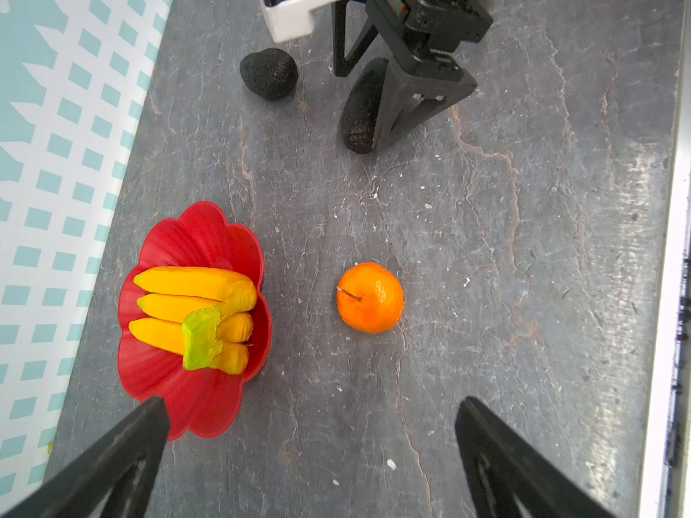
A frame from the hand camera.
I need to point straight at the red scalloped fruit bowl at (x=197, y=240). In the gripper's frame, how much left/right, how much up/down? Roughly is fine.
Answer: 147 millimeters to the left / 75 millimeters down
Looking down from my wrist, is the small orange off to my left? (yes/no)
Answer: No
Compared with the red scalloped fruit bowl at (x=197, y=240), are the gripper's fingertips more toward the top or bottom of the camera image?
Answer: Bottom
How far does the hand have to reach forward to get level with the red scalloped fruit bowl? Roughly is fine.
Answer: 294 millimeters
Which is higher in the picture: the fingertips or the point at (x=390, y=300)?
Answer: The point at (x=390, y=300)
